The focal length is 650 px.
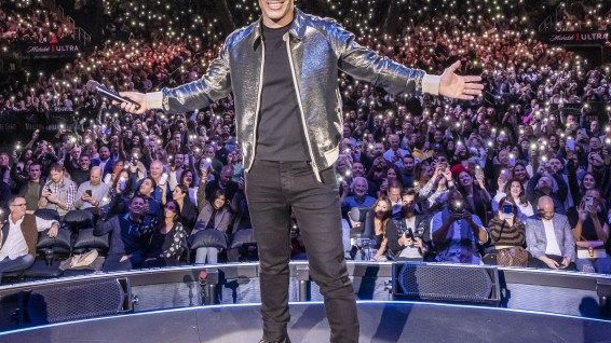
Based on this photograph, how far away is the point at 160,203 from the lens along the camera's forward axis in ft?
20.2

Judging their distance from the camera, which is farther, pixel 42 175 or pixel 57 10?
pixel 57 10

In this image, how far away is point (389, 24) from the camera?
78.8ft

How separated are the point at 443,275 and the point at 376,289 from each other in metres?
0.38

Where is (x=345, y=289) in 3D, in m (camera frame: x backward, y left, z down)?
(-2.25, -0.14, 0.41)

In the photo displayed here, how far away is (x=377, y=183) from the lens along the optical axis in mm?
7814

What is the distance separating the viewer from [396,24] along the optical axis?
78.7 feet

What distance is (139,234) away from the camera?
5882mm

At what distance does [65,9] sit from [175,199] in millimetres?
19678

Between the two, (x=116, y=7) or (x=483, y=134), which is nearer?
(x=483, y=134)

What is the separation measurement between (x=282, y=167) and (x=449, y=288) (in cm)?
154

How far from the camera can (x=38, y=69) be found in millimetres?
18668

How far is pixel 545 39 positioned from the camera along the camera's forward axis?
66.6 feet

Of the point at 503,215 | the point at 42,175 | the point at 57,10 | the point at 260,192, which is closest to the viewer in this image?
the point at 260,192

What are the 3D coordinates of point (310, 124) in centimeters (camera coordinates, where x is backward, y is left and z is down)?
(-225, -2, -16)

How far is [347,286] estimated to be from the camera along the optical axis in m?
2.26

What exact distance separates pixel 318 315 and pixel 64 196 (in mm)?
5277

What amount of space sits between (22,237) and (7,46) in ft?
47.4

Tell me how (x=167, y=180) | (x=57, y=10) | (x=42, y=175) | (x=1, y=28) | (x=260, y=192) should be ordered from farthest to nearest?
1. (x=57, y=10)
2. (x=1, y=28)
3. (x=42, y=175)
4. (x=167, y=180)
5. (x=260, y=192)

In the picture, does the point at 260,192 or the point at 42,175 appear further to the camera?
the point at 42,175

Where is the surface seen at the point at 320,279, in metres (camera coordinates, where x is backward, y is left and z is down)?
(-2.29, -0.05, 0.38)

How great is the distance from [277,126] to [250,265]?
1452 millimetres

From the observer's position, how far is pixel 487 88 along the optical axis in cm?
1397
